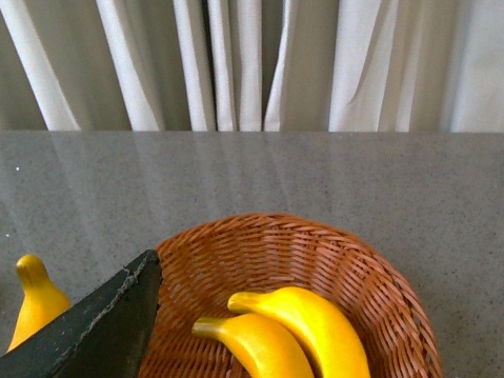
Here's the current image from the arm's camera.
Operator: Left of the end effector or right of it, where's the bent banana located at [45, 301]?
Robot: left
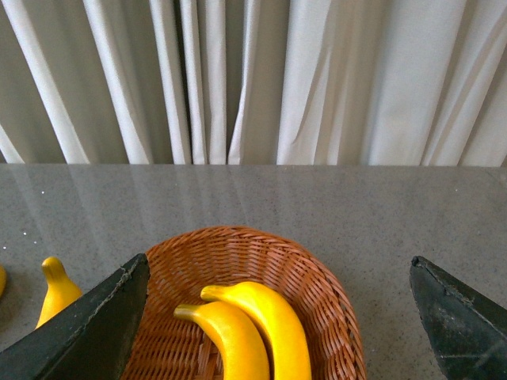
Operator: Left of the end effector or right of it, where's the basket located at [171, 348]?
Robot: left
